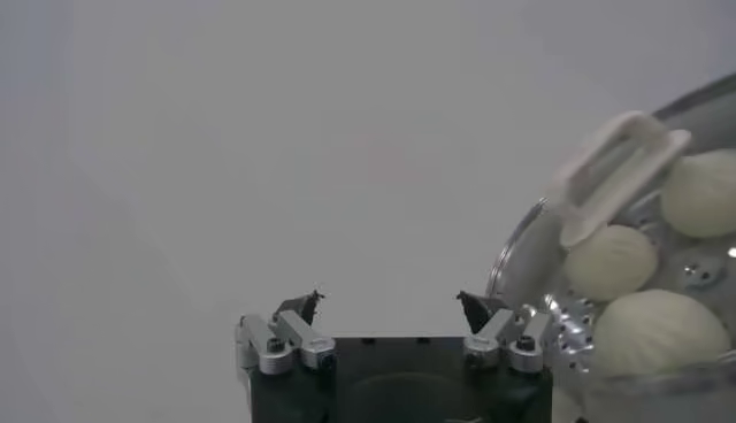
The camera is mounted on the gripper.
<question>Work out how far the surface at column 136, row 104 is from the camera's viewpoint.</question>
<answer>540 millimetres</answer>
<question>Estimate the distance between the camera and the surface at column 358, row 60.</question>
<answer>557 millimetres</answer>
<question>between the surface at column 712, row 120 and the surface at column 244, row 61 which is further from camera</question>
<answer>the surface at column 244, row 61</answer>
<question>How much is the distance from the surface at column 136, row 104 to the surface at column 518, row 285?</question>
<answer>558 millimetres</answer>
<question>Estimate the distance that separates the surface at column 148, row 358 and the surface at column 358, row 60.</question>
<answer>547 millimetres</answer>
